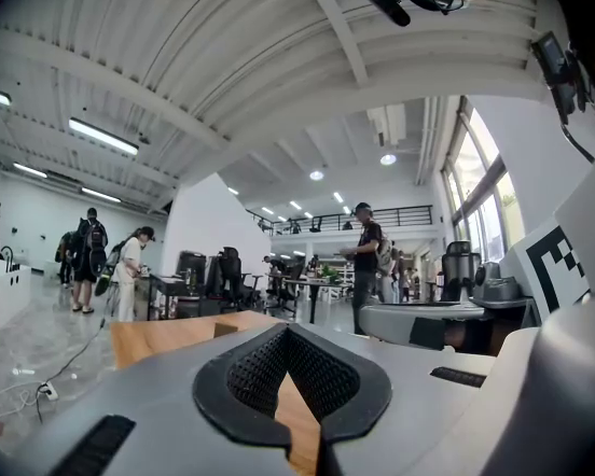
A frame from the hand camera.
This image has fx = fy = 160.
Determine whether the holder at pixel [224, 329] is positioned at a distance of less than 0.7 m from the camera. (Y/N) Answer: Y
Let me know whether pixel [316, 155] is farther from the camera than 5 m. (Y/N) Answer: Y
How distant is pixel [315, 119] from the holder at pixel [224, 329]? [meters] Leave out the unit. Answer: 1.85
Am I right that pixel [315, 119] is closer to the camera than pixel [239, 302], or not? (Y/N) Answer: Y
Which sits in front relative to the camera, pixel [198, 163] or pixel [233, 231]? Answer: pixel [198, 163]
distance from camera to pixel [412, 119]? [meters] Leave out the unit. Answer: 3.60
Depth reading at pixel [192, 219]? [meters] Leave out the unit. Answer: 3.14
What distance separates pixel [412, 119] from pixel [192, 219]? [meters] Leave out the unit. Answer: 6.40
